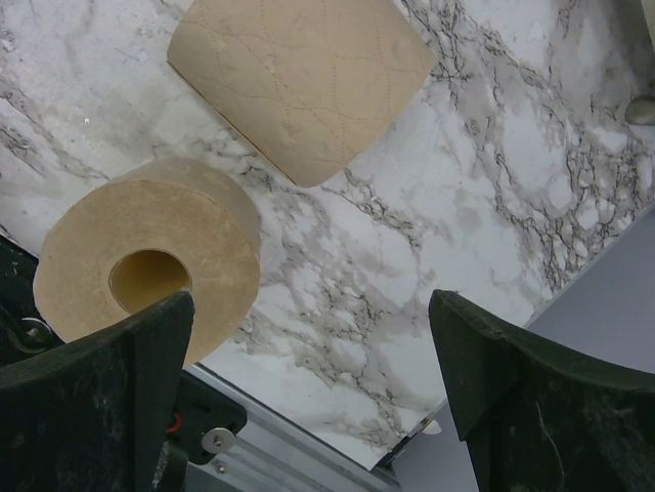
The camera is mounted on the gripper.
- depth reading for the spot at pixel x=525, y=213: 37 cm.
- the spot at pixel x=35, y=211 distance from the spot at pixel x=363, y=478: 40 cm.
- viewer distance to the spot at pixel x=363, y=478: 44 cm.
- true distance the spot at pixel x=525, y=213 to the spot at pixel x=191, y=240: 30 cm.
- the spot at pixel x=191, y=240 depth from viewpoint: 21 cm.
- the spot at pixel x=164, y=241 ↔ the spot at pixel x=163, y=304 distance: 9 cm.
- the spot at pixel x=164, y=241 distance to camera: 21 cm.
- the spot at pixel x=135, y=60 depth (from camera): 27 cm.
